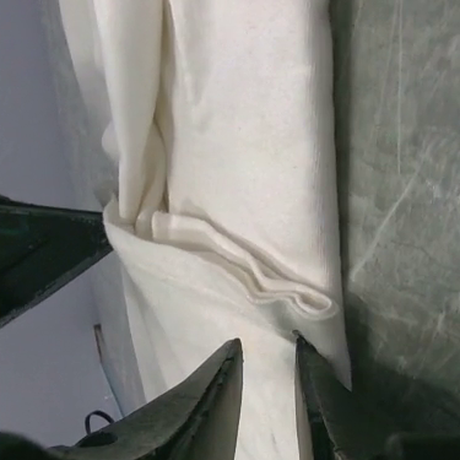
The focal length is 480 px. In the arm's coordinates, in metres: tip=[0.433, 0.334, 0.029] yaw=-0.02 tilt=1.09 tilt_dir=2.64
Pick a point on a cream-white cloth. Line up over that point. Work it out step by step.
Cream-white cloth: pixel (211, 103)
Going straight down, the gripper lands at: (289, 345)
Gap right in the image ≈ -0.044 m
Gap up in the image ≈ 0.068 m
Image right, in the arm's axes = (cos(yaw), sin(yaw)) = (cos(-0.02), sin(-0.02)) = (1.000, -0.020)
Image up, in the arm's axes = (-sin(yaw), cos(yaw)) = (0.020, 1.000)
Move = gap right * image right + gap up * image up = -0.044 * (1.000, -0.020) + 0.068 * (0.020, 1.000) = (-0.043, 0.069) m
Target = tip + move = (0.433, 0.334) + (-0.043, 0.069) = (0.390, 0.403) m
Length of the move = sqrt((-0.043)^2 + 0.069^2) = 0.081 m
Lined up before moving (within 0.02 m)? 0.081 >= 0.02, so no
